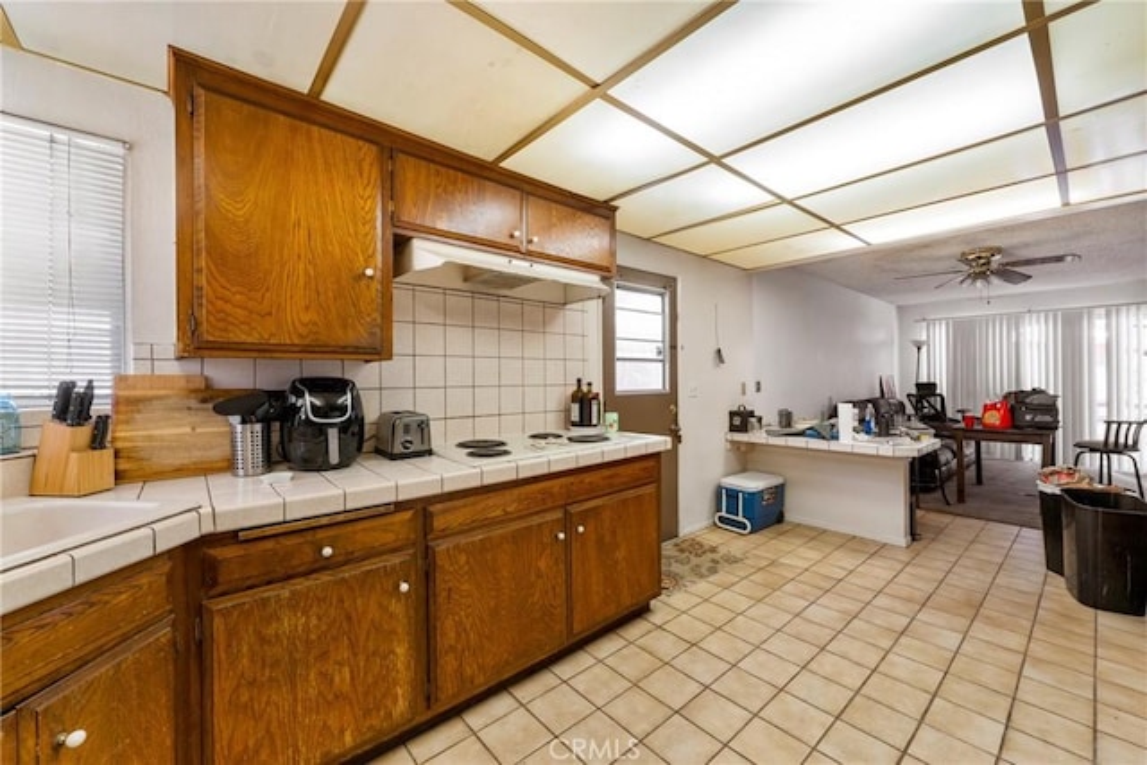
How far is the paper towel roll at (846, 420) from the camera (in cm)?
341.4
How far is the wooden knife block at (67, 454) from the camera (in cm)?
132.0
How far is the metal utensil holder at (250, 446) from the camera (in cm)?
155.0
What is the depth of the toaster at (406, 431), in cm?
185.2
